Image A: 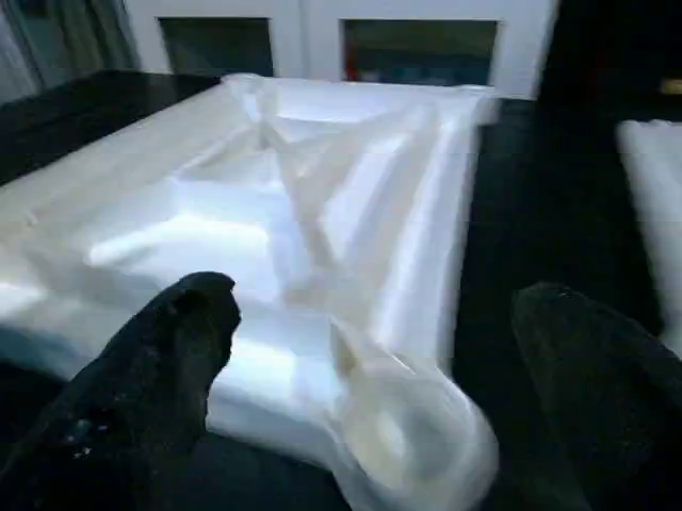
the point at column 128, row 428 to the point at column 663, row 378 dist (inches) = 3.0
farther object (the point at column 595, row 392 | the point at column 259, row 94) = point at column 259, row 94
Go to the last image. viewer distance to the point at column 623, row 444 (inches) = 2.6
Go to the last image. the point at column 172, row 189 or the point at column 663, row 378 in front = point at column 663, row 378
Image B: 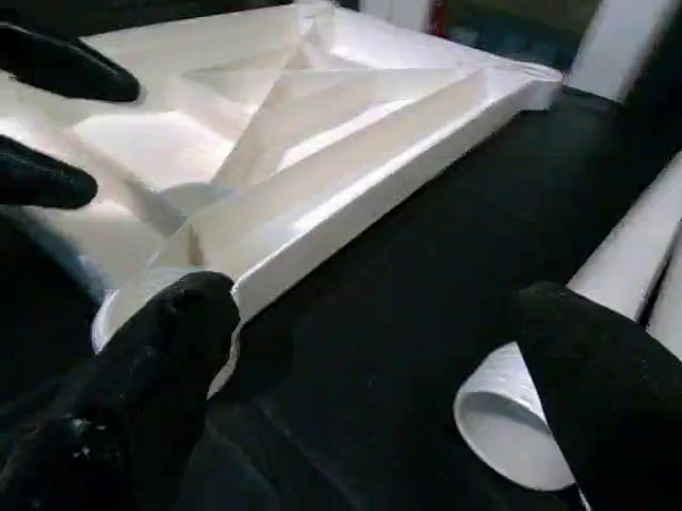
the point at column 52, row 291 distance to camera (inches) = 9.2
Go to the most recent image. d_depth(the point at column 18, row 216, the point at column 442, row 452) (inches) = 3.2
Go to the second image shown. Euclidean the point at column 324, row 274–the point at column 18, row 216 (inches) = 8.0
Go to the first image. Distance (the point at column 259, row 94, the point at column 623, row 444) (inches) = 24.1
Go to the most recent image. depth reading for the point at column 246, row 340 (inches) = 8.8
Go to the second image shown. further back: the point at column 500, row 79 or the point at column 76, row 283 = point at column 500, row 79
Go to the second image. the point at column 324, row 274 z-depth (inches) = 10.5
